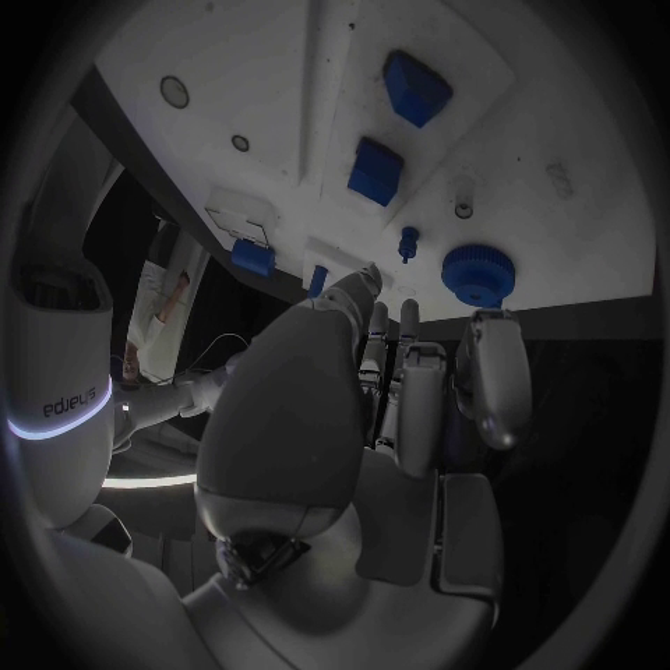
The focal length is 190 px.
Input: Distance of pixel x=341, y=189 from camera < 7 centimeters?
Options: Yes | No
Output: No
